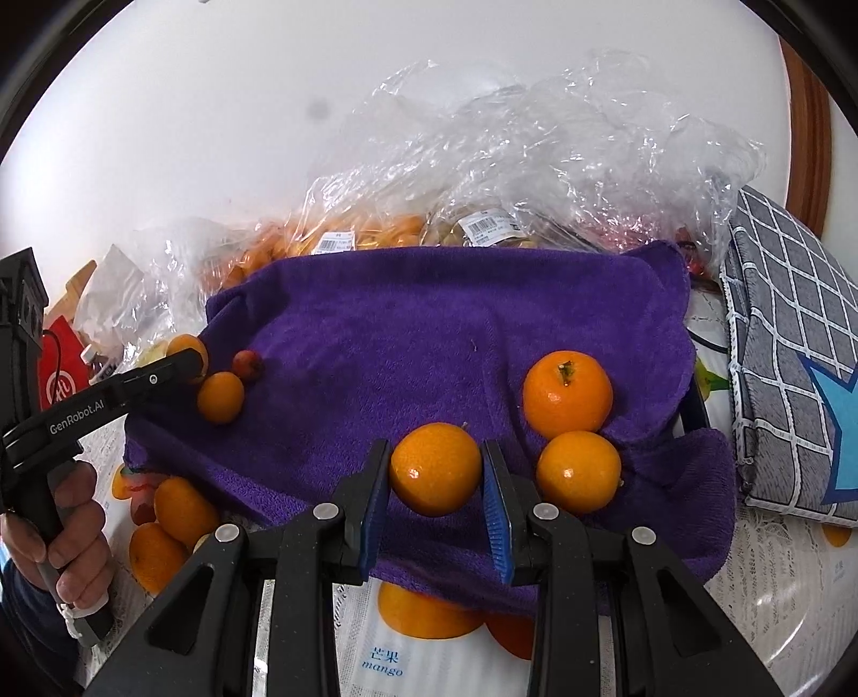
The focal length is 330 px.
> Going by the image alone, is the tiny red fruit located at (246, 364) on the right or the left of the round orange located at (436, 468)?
left
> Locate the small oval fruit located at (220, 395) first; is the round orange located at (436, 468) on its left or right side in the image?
right
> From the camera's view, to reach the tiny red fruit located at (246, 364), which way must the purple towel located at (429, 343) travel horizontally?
left
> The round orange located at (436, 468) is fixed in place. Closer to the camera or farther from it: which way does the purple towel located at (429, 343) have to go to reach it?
closer
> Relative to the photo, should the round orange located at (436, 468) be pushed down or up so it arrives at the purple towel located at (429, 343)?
up
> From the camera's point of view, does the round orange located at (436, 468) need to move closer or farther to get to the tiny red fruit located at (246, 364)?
farther
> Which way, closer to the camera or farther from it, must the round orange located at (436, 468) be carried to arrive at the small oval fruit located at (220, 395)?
farther
